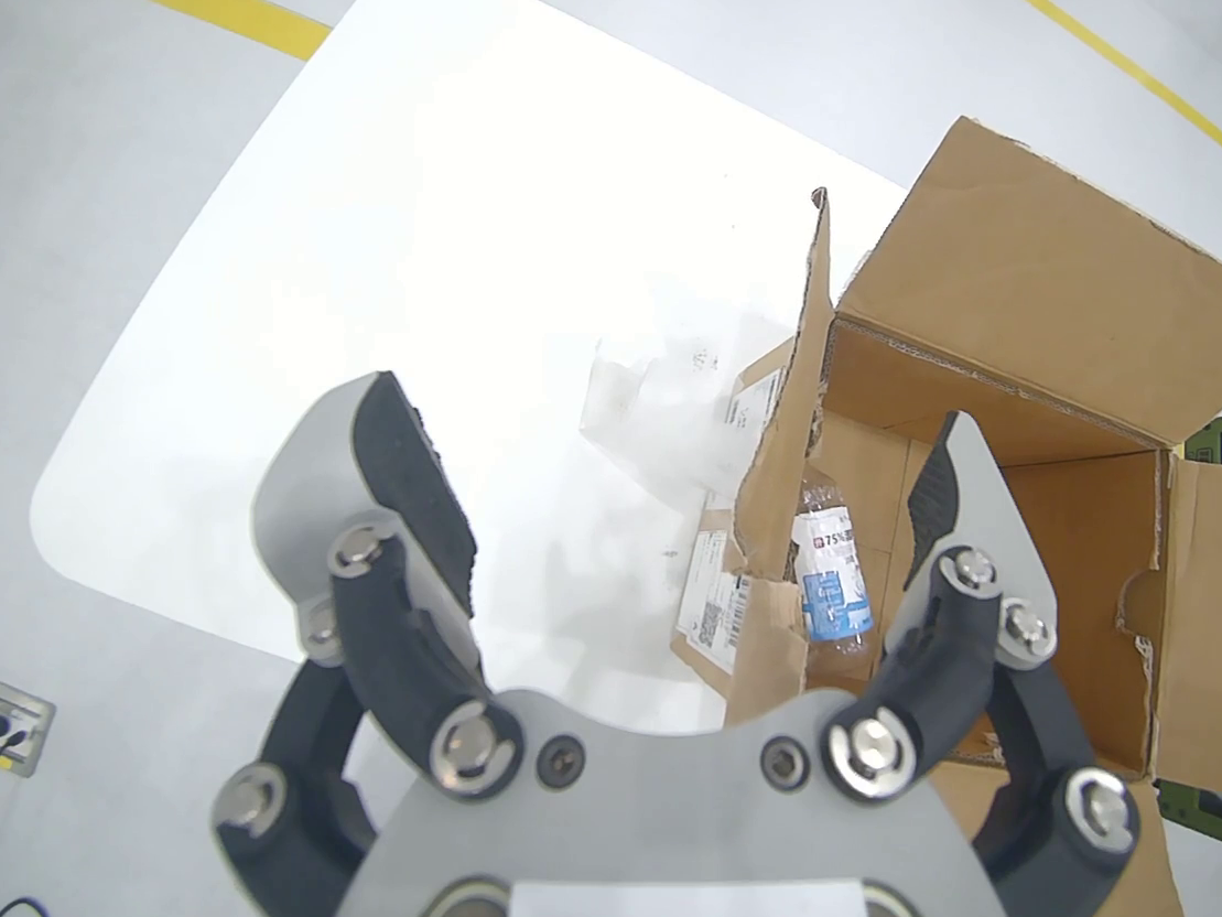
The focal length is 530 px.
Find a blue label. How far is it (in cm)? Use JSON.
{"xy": [831, 617], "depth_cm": 37.8}
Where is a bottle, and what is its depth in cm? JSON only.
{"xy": [825, 557], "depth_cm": 38.7}
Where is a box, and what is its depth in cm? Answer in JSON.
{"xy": [1017, 299], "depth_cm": 31.0}
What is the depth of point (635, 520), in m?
0.42
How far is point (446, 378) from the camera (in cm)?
40.3
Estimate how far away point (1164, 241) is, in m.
0.28
